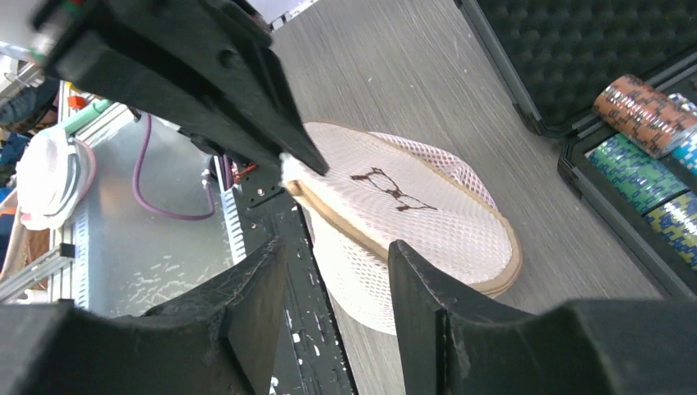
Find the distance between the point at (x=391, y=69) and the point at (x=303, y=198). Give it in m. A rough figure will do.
Approximately 0.41 meters.
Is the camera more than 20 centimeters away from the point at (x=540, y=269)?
Yes.
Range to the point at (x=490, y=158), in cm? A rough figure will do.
Approximately 43 centimeters.
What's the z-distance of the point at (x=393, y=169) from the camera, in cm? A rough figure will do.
Approximately 24 centimeters.
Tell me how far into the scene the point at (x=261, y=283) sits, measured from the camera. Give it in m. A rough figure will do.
Approximately 0.10 meters.
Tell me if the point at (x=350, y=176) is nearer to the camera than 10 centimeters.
No.
